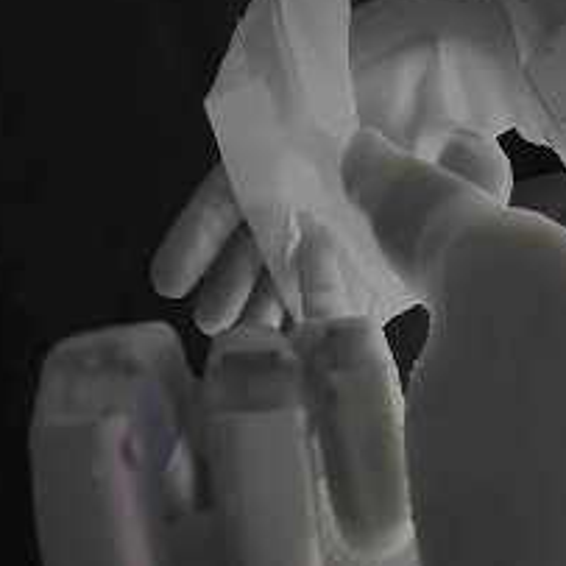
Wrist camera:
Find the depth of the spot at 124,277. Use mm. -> The depth is 618 millimetres.
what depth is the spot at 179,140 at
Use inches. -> 28.8 inches or so.
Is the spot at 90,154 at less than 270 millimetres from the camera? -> No.
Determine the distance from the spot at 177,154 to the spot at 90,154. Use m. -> ~0.182 metres
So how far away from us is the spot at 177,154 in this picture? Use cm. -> 72.5 centimetres.
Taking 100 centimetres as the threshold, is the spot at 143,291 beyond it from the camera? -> No.
